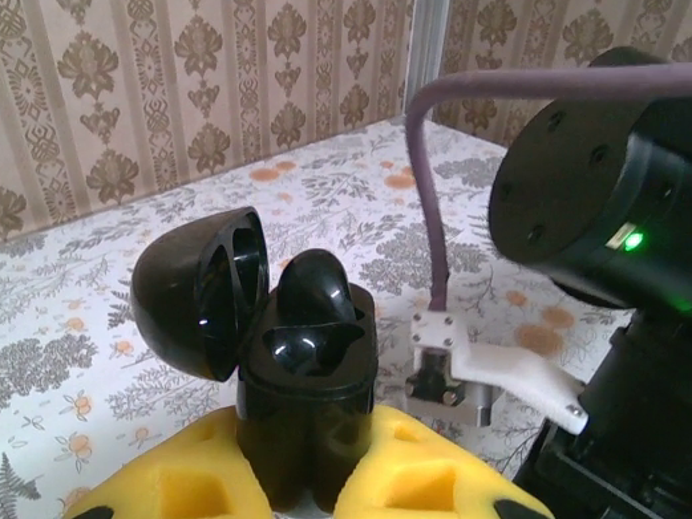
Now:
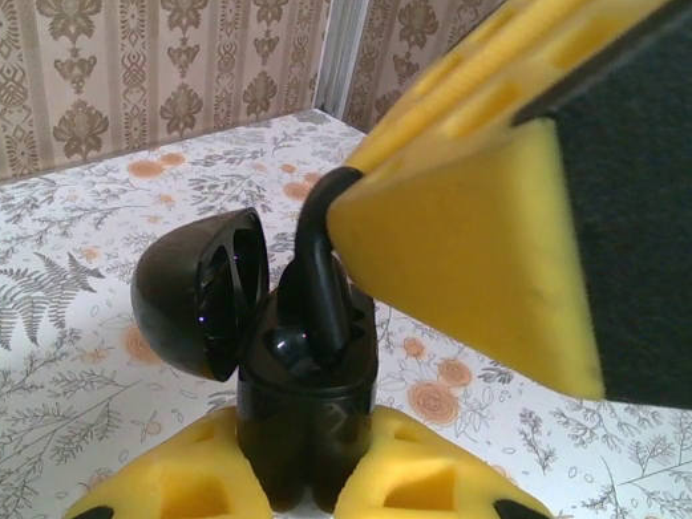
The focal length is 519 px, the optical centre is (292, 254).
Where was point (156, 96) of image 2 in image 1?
[267, 114]
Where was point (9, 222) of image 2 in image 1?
[164, 221]
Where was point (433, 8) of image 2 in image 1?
[510, 6]
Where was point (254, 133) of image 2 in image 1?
[352, 139]
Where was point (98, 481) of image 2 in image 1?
hidden
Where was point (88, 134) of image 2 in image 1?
[214, 151]
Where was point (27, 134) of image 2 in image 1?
[169, 154]
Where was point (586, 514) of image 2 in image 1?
out of view
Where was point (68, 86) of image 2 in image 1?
[198, 112]
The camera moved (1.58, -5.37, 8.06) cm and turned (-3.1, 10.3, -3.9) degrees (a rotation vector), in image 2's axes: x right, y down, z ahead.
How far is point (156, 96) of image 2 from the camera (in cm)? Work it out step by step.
Match in image 1: (267, 114)
Lens distortion: small
Without the rotation = (267, 114) rotated by (3.1, -10.3, 3.9) degrees = (182, 75)
Shift in x = 182 - 156 = 26 px
Pixels from centre = 182 - 292 = -110 px
Depth = (focal length · move right - pixels from centre · move ahead) / shift = (519 · 1.58 - (-110) · 8.06) / 26 = (820.02 - (-886.6)) / 26 = 1706.62 / 26 = 65.6 cm
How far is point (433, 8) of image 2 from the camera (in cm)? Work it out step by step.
Match in image 1: (510, 6)
Lens distortion: small
Without the rotation = (510, 6) rotated by (3.1, -10.3, 3.9) degrees = (427, -1)
Shift in y = -1 - 8 = -9 px, too small to triangulate
Estimated depth ≈ 71.3 cm
